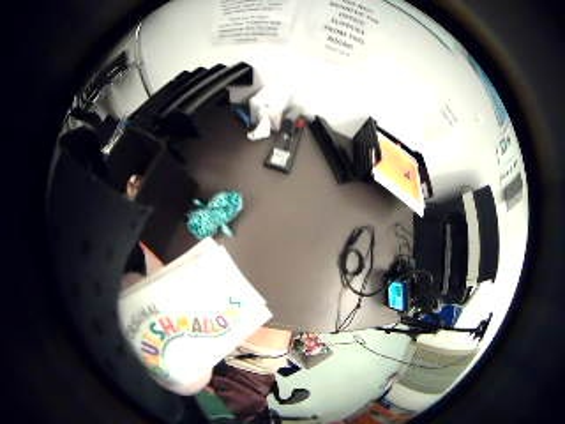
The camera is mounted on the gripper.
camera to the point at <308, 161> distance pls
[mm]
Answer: 449 millimetres.
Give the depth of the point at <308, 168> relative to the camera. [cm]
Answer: 44.0 centimetres.
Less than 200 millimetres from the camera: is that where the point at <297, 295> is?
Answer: No.
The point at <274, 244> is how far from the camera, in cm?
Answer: 34.7 centimetres.
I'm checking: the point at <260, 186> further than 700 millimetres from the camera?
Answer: No.
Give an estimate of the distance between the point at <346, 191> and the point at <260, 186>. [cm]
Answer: 29.1 centimetres.
